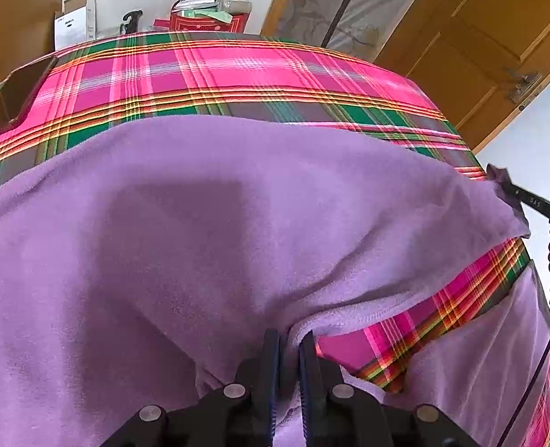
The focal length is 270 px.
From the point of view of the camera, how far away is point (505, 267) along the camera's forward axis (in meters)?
0.253

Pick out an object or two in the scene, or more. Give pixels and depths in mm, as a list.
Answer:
- soft purple fleece cloth (186,229): 150 mm
- plaid bedspread (221,82): 254 mm

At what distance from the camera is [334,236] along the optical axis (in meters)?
0.178

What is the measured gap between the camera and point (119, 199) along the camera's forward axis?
5.89 inches

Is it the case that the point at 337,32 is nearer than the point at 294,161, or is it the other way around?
the point at 294,161

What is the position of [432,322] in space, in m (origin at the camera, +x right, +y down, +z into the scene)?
(0.122, 0.073, 0.176)

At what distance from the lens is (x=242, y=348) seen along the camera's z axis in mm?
127

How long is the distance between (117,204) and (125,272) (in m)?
0.045

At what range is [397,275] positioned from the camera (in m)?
0.176

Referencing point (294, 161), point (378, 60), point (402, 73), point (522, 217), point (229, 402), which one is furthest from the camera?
point (378, 60)

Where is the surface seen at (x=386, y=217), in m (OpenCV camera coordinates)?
(0.086, -0.007, 0.201)

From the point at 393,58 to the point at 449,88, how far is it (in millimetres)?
563

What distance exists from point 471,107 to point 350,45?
949 mm

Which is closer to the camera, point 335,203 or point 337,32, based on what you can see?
point 335,203

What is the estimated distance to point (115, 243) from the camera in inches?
5.33

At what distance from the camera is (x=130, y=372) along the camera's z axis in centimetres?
10.9

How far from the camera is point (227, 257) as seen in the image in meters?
0.148

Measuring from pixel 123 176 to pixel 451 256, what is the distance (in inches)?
10.20
